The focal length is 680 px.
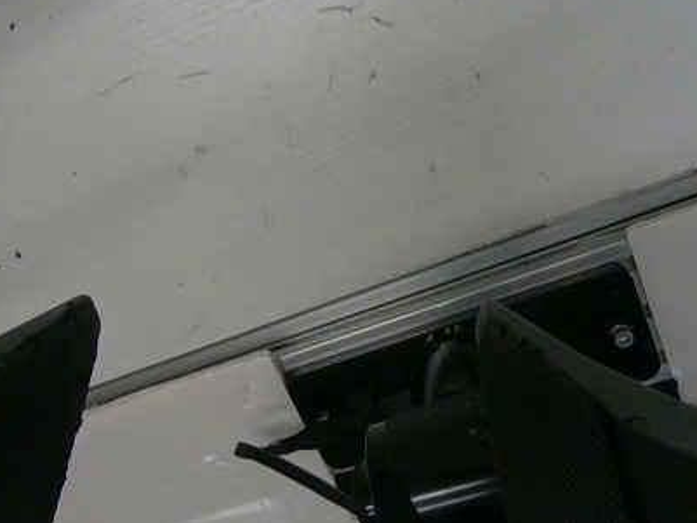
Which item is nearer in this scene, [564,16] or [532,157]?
[564,16]

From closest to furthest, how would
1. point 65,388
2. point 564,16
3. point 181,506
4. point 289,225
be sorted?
point 65,388 → point 564,16 → point 289,225 → point 181,506

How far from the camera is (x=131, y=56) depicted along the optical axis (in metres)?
0.344

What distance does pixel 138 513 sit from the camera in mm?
455

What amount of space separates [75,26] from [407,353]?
0.821 feet

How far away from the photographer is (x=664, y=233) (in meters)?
0.353

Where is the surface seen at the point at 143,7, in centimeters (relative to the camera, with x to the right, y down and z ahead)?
(-10.4, -12.9, 33.5)

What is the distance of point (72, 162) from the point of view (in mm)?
369

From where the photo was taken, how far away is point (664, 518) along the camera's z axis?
0.237ft

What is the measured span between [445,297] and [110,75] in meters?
0.217

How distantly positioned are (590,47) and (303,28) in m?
0.138

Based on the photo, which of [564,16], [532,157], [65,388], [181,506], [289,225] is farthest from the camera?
[181,506]

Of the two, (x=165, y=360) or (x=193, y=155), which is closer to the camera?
(x=193, y=155)

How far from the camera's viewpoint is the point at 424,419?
0.911ft

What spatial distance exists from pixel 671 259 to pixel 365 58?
0.618ft

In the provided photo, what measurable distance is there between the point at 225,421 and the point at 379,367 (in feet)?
0.341

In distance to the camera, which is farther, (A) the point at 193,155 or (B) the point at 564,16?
(A) the point at 193,155

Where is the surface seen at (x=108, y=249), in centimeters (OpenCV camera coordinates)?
(-13.9, -0.7, 38.7)

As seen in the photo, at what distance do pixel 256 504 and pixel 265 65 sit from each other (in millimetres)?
278

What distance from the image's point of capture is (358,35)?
332mm

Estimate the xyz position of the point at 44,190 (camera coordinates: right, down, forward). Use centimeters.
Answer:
(-17.3, -4.1, 37.7)

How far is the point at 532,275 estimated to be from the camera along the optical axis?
1.224 feet

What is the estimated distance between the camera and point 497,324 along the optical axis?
0.134m
